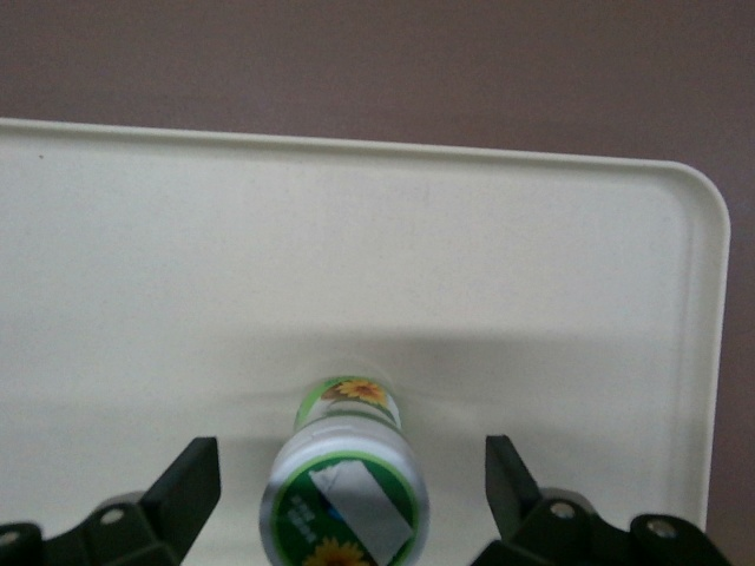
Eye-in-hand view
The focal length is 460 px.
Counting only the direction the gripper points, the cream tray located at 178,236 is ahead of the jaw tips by 2.8 inches.
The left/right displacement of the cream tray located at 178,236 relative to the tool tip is 3.5 inches left.
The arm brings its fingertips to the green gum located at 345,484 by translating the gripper 0.1 inches left, 0.3 inches down and 0.6 inches back.
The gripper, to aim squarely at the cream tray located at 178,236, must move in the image up.
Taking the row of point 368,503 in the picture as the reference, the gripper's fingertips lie above it.
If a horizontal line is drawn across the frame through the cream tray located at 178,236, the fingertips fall below it.
